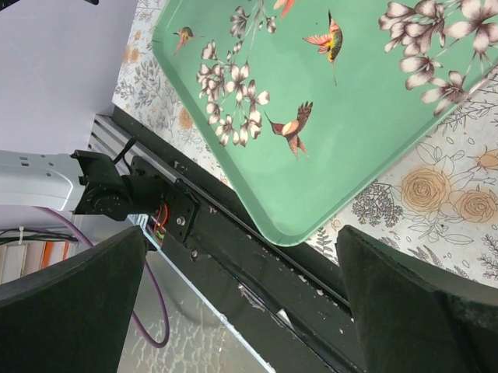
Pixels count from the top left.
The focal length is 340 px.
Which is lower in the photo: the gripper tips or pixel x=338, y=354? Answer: Pixel x=338, y=354.
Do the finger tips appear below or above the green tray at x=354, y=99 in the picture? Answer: Below.
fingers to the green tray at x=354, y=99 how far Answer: Approx. 250 millimetres.
